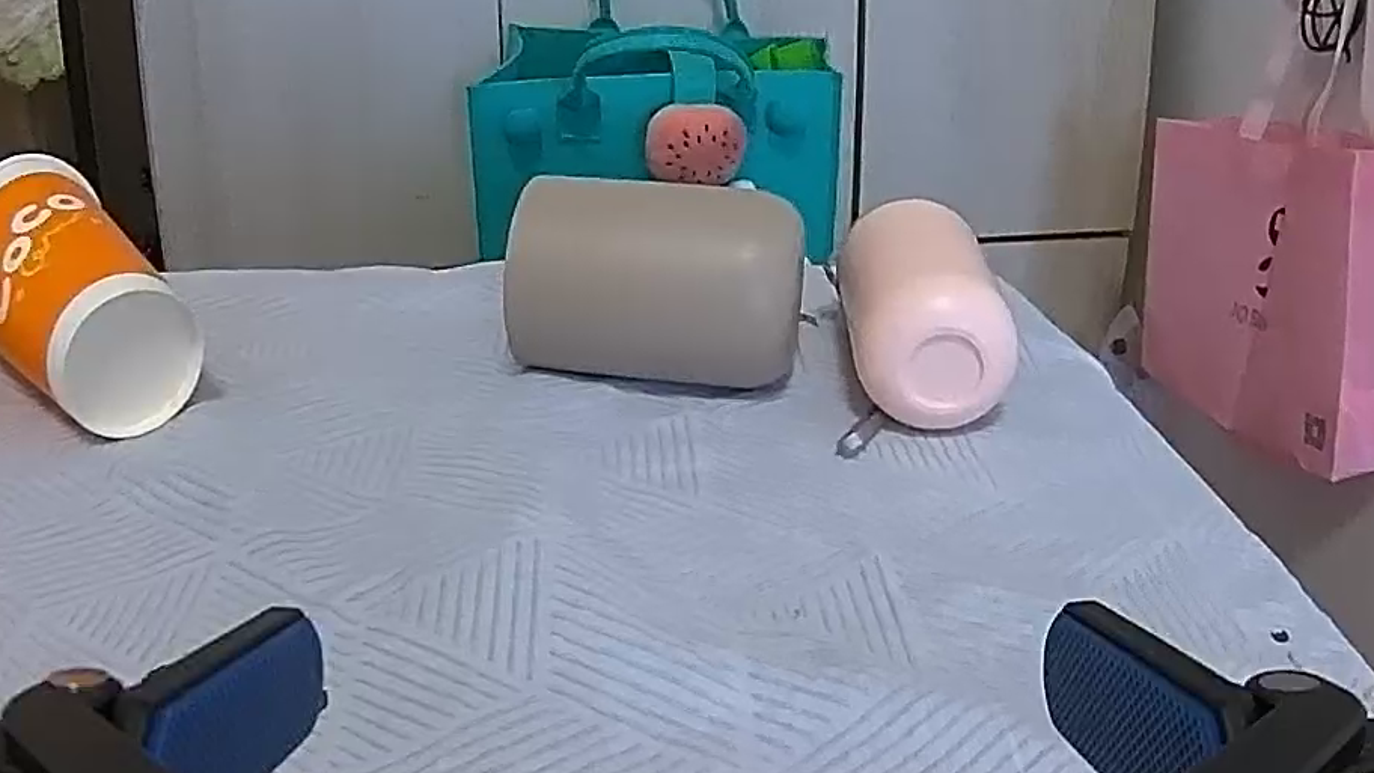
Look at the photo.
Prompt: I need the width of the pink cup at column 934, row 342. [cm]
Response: 5.7 cm

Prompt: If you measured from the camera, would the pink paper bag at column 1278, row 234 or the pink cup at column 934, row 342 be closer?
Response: the pink cup

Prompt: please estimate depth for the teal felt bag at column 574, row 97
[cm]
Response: 84.2 cm

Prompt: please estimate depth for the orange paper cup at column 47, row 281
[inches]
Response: 14.3 in

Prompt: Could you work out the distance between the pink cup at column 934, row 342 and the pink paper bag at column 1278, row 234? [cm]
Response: 62.5 cm

